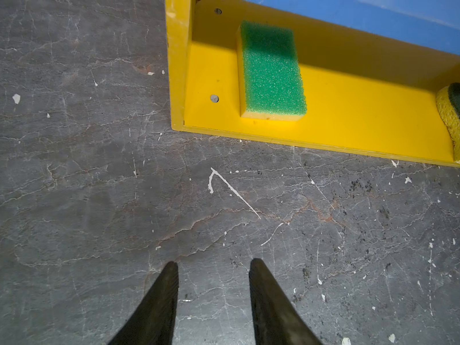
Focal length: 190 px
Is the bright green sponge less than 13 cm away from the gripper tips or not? no
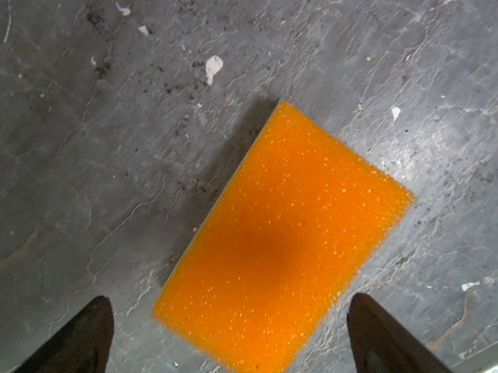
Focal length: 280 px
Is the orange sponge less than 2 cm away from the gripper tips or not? no
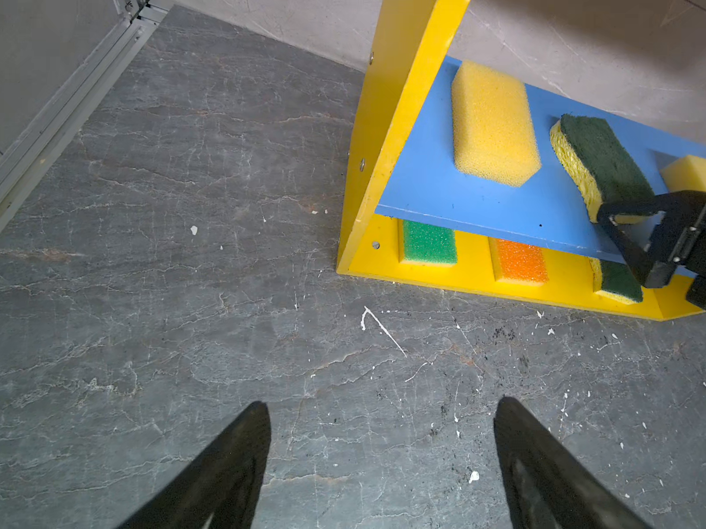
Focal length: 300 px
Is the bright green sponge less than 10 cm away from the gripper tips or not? no
